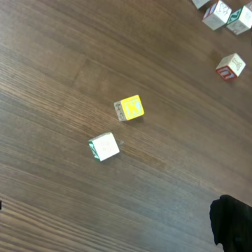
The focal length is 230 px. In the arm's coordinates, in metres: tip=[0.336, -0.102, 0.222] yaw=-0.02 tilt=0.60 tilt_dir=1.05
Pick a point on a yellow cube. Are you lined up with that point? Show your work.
Yellow cube: at (129, 108)
Where the gripper would land if lowered straight down: (55, 160)
Gap right in the image ≈ 0.097 m
Gap up in the image ≈ 0.073 m
Image right, in the arm's axes = (cos(yaw), sin(yaw)) = (cos(-0.02), sin(-0.02)) = (1.000, -0.020)
Image up, in the arm's axes = (-sin(yaw), cos(yaw)) = (0.020, 1.000)
Move = gap right × image right + gap up × image up = 0.097 × (1.000, -0.020) + 0.073 × (0.020, 1.000) = (0.098, 0.071) m
New position = tip + move = (0.336, -0.102) + (0.098, 0.071) = (0.434, -0.031) m
Length of the move = √(0.098² + 0.071²) = 0.121 m
Lined up (within 0.02 m)? 0.121 ≥ 0.02, so no
